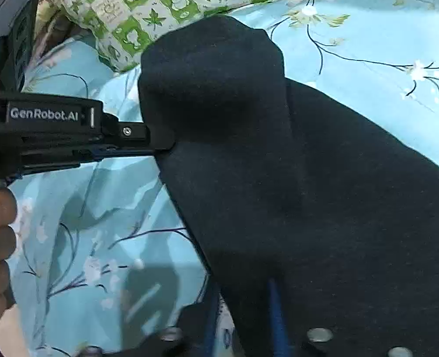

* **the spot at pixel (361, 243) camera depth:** 0.119 m
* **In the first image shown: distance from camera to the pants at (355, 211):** 0.128 m
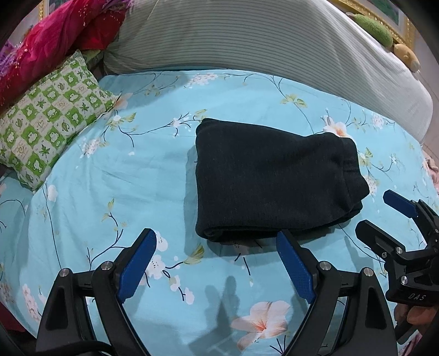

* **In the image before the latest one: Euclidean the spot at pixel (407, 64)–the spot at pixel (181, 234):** 0.251 m
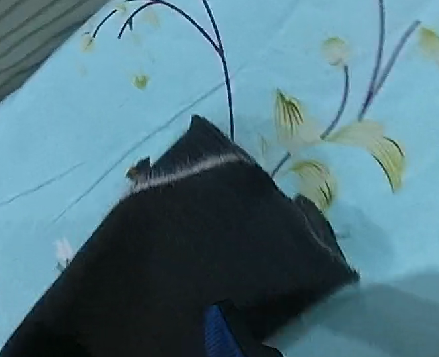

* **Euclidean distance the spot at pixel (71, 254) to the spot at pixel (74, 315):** 0.051 m
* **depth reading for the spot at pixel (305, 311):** 0.157 m
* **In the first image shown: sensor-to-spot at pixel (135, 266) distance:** 0.176 m
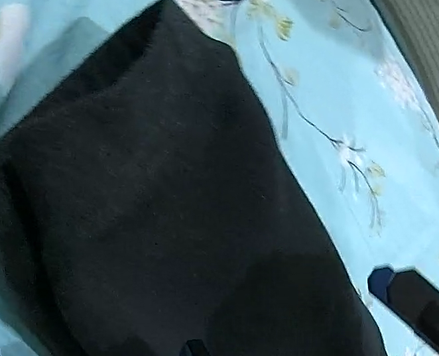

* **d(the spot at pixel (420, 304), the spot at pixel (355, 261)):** 0.187 m
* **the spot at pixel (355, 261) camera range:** 0.365 m
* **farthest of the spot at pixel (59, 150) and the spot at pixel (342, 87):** the spot at pixel (342, 87)
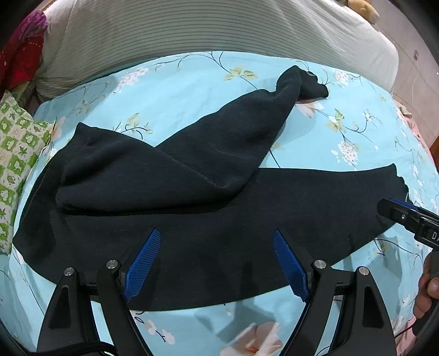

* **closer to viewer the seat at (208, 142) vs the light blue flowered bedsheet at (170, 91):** the seat
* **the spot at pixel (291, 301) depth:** 0.151 m
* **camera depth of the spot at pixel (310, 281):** 0.064 m
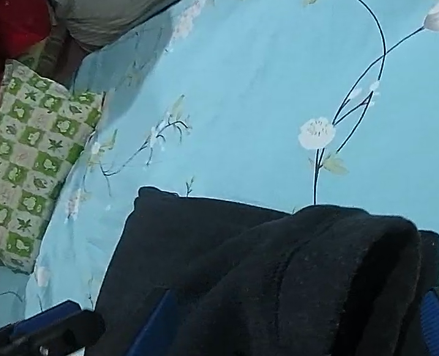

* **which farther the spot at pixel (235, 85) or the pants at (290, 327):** the spot at pixel (235, 85)
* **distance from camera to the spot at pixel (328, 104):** 0.283 m
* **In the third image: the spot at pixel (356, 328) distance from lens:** 0.150 m
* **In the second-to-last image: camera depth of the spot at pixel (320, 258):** 0.163 m
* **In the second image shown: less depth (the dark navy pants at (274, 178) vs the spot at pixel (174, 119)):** the dark navy pants at (274, 178)
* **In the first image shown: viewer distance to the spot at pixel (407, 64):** 0.193 m
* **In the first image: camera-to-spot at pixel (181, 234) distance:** 0.176 m
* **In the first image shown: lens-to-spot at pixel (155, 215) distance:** 0.192 m
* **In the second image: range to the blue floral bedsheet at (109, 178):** 0.238 m
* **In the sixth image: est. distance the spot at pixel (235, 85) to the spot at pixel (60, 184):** 0.398 m
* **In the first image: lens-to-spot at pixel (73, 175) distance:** 0.260 m
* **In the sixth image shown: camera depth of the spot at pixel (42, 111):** 0.631 m
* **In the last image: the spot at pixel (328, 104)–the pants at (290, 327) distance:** 0.194 m
